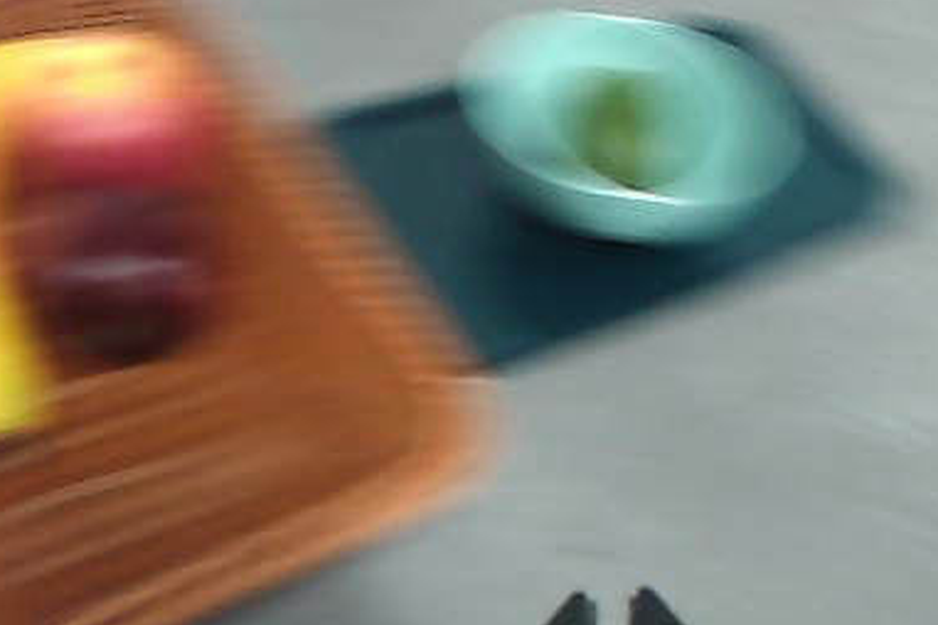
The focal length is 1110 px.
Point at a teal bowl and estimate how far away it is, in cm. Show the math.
Pixel: (729, 126)
Opposite edges: (466, 111), (801, 150)
Size in the image = sqrt((801 - 466)^2 + (150 - 111)^2) = 337 px
Actual size: about 17.1 cm
Depth = focal length * actual size / size in the image = 1110 * 17.1 / 337 = 56.3 cm
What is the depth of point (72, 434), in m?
0.401
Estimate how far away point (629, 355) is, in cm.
47.7
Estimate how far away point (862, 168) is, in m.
0.572
